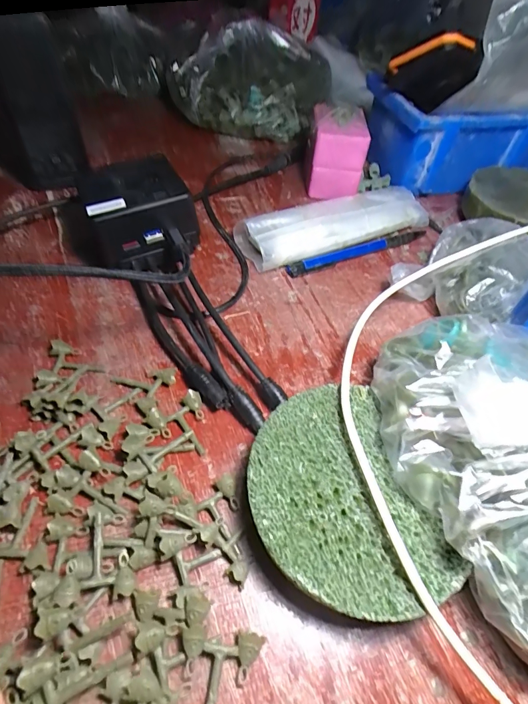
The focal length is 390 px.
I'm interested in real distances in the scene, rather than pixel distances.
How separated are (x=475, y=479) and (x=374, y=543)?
51 mm

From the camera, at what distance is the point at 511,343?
0.229 m

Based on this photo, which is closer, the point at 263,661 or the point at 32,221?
the point at 263,661

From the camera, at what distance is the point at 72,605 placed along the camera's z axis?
0.520 ft

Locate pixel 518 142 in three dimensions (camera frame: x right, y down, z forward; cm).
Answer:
(24.7, -20.4, 38.3)

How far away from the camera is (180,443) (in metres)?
0.217

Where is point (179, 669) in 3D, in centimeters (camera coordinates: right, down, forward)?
(-3.5, 12.9, 16.1)

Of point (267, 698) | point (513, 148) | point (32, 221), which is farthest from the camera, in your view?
point (513, 148)

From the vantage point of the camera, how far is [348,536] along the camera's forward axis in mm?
174

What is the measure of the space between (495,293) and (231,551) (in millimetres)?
227

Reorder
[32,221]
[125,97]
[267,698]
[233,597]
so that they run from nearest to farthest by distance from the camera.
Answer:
[267,698]
[233,597]
[32,221]
[125,97]

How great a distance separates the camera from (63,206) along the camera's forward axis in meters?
0.330

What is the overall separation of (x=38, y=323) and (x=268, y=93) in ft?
1.140

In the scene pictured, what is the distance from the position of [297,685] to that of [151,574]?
76 millimetres

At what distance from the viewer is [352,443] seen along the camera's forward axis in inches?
7.91

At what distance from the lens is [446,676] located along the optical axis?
16.5cm

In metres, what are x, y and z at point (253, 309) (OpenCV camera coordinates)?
(-0.008, -0.031, 0.293)

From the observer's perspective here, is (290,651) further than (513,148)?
No

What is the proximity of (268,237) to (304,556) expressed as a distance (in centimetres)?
22.4

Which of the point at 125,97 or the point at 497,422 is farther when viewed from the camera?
the point at 125,97

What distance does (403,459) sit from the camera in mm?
185

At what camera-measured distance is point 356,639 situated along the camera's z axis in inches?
6.78

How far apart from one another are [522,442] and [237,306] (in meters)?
0.194
